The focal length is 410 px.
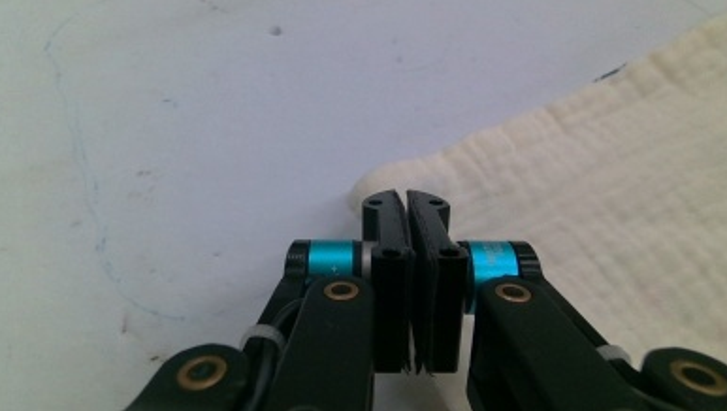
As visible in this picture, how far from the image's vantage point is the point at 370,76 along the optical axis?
16.5 centimetres

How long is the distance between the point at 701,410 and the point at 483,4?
0.187m

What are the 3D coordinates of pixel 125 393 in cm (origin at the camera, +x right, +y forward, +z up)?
(-6.1, 10.3, -4.8)

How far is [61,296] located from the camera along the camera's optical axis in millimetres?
115

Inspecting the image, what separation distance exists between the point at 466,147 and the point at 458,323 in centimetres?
8.4

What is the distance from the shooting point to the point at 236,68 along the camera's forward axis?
0.166 metres

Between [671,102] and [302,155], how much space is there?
146 mm

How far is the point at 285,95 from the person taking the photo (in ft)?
0.521

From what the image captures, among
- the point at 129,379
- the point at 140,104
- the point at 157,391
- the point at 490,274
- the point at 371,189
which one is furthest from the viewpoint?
the point at 140,104

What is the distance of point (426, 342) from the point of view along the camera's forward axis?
8.0 cm

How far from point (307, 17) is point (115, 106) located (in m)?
0.089

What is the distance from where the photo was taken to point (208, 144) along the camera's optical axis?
14.5cm

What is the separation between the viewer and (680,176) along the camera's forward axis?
0.467 feet

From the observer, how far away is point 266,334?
0.066 meters

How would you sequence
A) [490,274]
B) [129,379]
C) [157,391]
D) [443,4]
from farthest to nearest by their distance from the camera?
1. [443,4]
2. [129,379]
3. [490,274]
4. [157,391]

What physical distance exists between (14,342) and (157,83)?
100 mm

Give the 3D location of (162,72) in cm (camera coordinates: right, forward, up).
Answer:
(-8.1, 16.4, 5.4)

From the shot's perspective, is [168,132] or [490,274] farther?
[168,132]

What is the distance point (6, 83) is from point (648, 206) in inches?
9.51

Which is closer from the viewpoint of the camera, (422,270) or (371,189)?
(422,270)

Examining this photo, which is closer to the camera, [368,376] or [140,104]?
[368,376]

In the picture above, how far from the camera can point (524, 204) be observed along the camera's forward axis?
0.135m

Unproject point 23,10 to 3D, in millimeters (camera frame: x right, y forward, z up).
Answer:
(-154, 184, 88)
